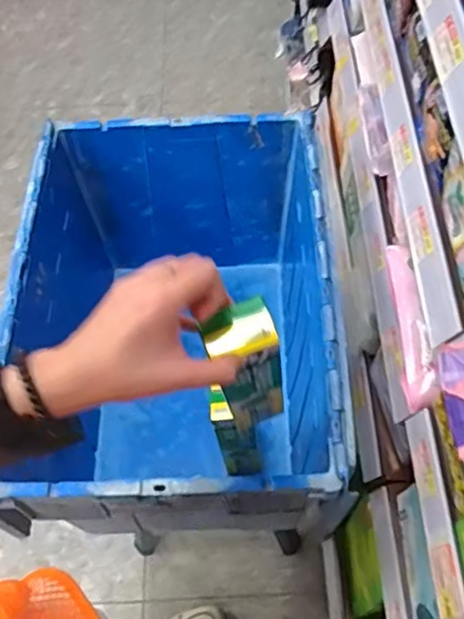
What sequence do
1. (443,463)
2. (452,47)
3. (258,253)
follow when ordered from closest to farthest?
1. (452,47)
2. (443,463)
3. (258,253)

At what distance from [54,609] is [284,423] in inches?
22.75

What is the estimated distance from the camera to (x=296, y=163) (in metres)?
1.009

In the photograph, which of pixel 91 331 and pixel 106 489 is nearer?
pixel 91 331

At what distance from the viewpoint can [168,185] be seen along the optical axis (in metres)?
1.050

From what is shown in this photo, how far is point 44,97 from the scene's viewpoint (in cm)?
220.1

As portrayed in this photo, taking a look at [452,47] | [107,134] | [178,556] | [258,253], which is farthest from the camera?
[178,556]

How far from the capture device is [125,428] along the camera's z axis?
1040 millimetres

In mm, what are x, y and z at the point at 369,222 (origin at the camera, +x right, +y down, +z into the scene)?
(205, -129, 943)

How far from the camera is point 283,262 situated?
1.179 m

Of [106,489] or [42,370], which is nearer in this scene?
[42,370]

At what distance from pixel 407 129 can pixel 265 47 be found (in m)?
1.571

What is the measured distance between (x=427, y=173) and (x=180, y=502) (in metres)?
0.445

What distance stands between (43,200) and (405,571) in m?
0.725

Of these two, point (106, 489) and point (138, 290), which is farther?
point (106, 489)

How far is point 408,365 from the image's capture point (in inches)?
29.17

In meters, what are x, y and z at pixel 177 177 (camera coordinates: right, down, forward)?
(-0.088, -0.214, 1.036)

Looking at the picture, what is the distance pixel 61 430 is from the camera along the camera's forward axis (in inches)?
17.49

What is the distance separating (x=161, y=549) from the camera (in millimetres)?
1359

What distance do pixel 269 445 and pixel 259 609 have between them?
487mm

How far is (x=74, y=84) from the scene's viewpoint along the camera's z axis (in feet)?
7.246

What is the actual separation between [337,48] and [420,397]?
0.776 meters

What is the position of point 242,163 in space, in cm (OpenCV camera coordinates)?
(1.6, -23.1, 101.6)
